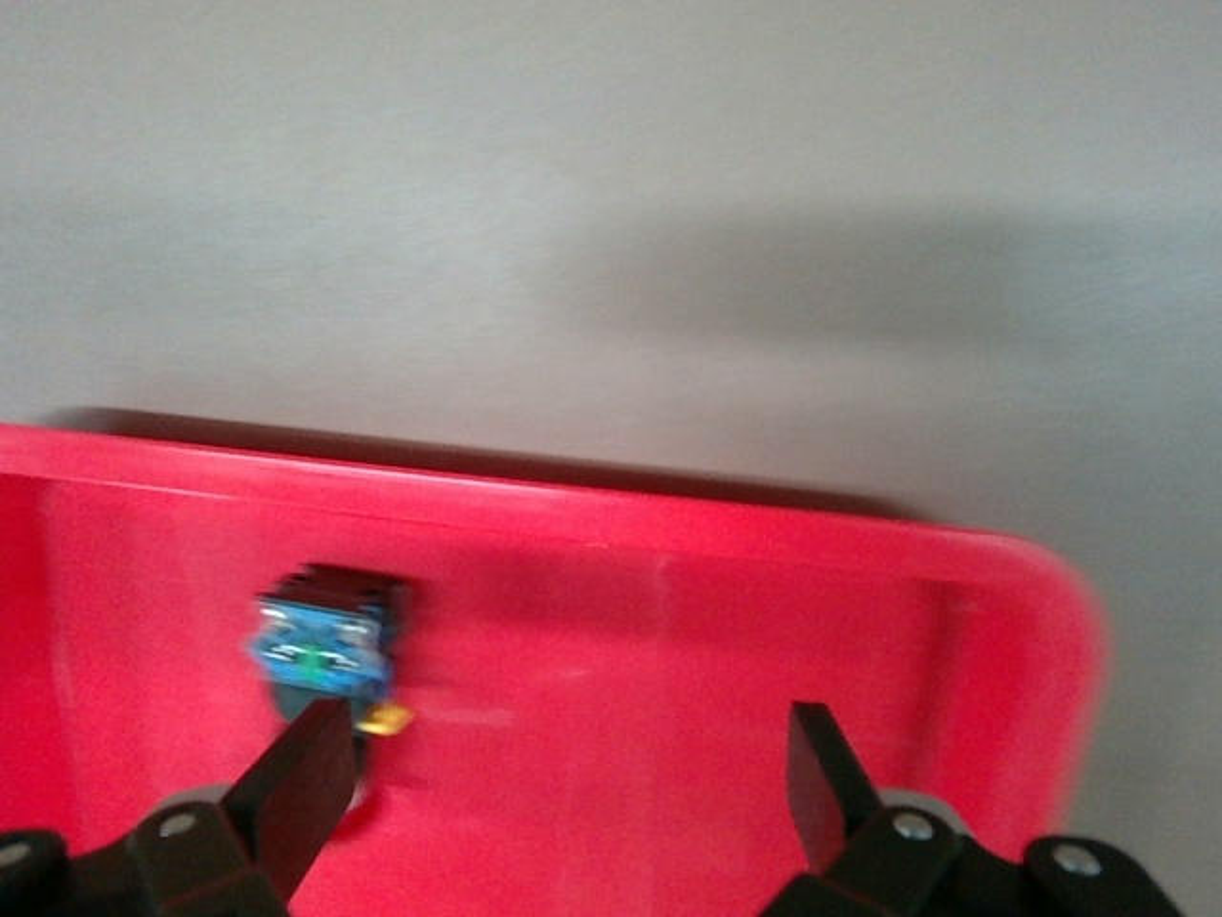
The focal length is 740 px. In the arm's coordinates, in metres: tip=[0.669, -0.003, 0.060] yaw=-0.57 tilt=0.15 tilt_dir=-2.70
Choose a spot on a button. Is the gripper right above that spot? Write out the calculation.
Button: pixel (329, 640)
Where the gripper would land: (599, 626)
Error right in the picture ≈ -0.071 m
Error up in the picture ≈ 0.007 m
Picture right, in the arm's axes = (cos(yaw), sin(yaw)) = (cos(-0.57), sin(-0.57)) = (0.842, -0.540)
Picture up, in the arm's axes = (-sin(yaw), cos(yaw)) = (0.540, 0.842)
Move = error right × picture right + error up × picture up = -0.071 × (0.842, -0.540) + 0.007 × (0.540, 0.842) = (-0.056, 0.044) m
Goal = tip + move = (0.669, -0.003) + (-0.056, 0.044) = (0.613, 0.041) m
Length of the move = √((-0.056)² + 0.044²) = 0.071 m
Lined up (within 0.02 m)? 0.071 ≥ 0.02, so no
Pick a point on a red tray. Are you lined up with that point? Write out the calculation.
Red tray: pixel (575, 505)
Where the gripper would land: (599, 626)
Error right in the picture ≈ -0.002 m
Error up in the picture ≈ 0.045 m
Picture right, in the arm's axes = (cos(yaw), sin(yaw)) = (cos(-0.57), sin(-0.57)) = (0.842, -0.540)
Picture up, in the arm's axes = (-sin(yaw), cos(yaw)) = (0.540, 0.842)
Move = error right × picture right + error up × picture up = -0.002 × (0.842, -0.540) + 0.045 × (0.540, 0.842) = (0.023, 0.039) m
Goal = tip + move = (0.669, -0.003) + (0.023, 0.039) = (0.692, 0.036) m
Length of the move = √(0.023² + 0.039²) = 0.045 m
Lined up (within 0.02 m)? 0.045 ≥ 0.02, so no
